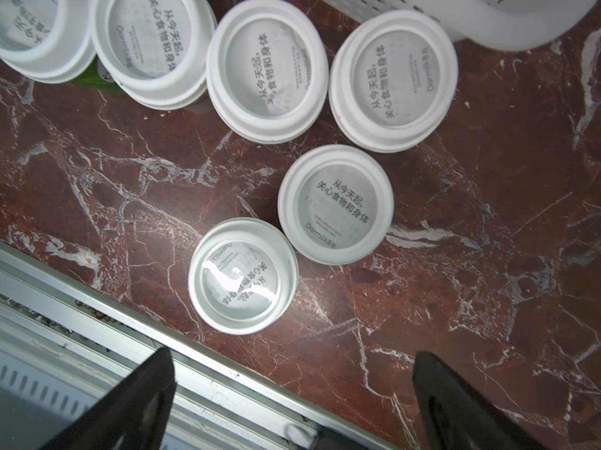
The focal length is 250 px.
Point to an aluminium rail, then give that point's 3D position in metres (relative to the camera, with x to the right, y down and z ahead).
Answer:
[56,312], at (-0.239, 0.080, 0.241)

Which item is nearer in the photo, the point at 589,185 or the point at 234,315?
the point at 234,315

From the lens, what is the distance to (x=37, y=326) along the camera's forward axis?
0.243 m

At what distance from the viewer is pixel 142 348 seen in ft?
0.813

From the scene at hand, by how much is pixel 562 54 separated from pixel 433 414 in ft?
0.941

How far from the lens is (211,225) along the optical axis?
0.232 meters

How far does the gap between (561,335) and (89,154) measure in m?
0.467

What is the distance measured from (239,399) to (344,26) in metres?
0.338

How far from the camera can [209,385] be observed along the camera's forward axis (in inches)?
10.01

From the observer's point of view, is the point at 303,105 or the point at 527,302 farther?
the point at 527,302

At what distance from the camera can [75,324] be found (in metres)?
0.243

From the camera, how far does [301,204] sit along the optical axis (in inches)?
6.37

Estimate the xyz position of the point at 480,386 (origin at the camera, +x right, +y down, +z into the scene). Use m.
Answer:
(0.176, 0.147, 0.256)

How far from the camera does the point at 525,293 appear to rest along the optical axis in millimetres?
244

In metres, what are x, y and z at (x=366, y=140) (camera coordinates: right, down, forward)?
(0.040, -0.048, 0.155)

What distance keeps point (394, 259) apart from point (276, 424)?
0.196 metres

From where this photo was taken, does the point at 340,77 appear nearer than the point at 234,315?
Yes

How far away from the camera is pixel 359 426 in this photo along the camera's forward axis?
26.2 cm
